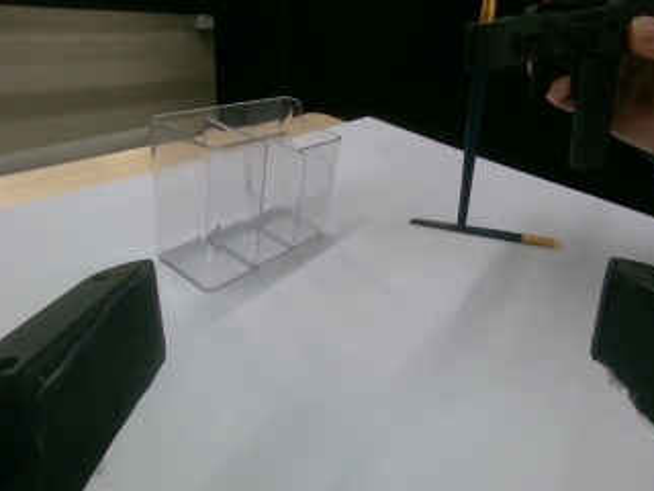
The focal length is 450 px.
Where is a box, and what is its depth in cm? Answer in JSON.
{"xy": [242, 205], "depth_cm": 28.0}
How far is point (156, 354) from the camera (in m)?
0.082
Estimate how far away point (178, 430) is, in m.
0.207
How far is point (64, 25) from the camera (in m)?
1.280
